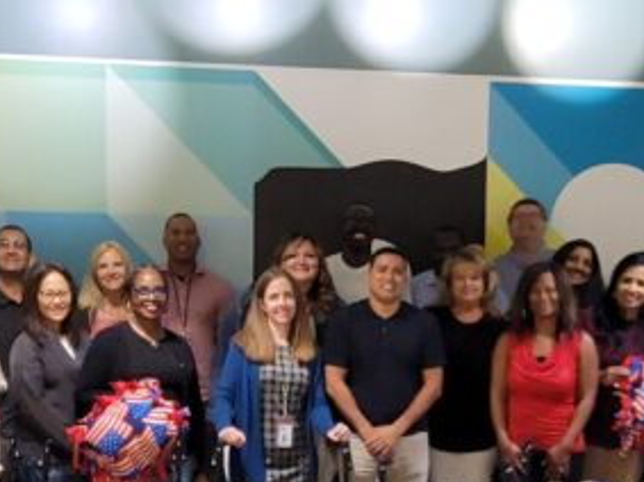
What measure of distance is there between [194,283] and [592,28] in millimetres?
2732

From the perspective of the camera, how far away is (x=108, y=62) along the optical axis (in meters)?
6.10

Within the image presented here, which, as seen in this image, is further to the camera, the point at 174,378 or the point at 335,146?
the point at 335,146

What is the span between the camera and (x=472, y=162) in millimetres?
6269

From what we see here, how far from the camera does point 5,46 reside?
6.06 metres

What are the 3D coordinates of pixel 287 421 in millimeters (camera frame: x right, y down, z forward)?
(-137, 747, 4434)

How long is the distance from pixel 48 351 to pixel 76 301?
16.3 inches

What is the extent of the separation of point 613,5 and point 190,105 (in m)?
2.49

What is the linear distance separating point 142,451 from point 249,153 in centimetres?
240

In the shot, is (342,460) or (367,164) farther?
(367,164)

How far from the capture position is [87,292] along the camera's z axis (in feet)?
16.3

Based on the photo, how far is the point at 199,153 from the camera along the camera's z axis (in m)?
6.11

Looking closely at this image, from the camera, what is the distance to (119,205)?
608 centimetres

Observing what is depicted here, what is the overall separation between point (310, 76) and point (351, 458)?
2.57m

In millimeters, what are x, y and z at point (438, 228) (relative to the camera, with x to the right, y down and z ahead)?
(657, -58, 6164)

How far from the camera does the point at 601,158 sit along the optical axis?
6344 millimetres

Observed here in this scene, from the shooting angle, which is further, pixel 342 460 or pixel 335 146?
pixel 335 146

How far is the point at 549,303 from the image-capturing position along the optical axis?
4527 millimetres

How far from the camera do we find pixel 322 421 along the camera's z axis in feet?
14.6

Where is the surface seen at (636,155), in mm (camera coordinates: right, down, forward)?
(1824, -480, 6371)

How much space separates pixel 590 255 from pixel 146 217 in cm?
241
